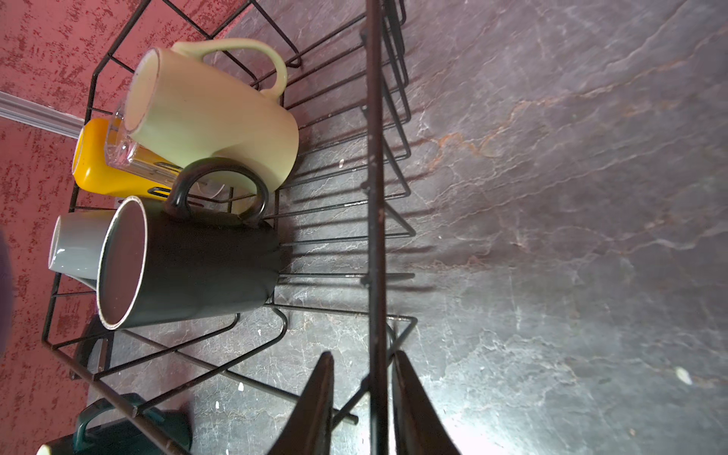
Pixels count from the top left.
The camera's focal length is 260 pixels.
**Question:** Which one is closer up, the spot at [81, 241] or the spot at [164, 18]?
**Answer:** the spot at [81, 241]

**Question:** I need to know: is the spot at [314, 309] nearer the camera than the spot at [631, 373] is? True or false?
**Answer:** false

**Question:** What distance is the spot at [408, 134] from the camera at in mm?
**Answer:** 204mm

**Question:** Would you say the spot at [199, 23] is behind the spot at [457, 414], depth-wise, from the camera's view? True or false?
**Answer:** true

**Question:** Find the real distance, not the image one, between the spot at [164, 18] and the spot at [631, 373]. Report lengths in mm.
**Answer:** 641mm

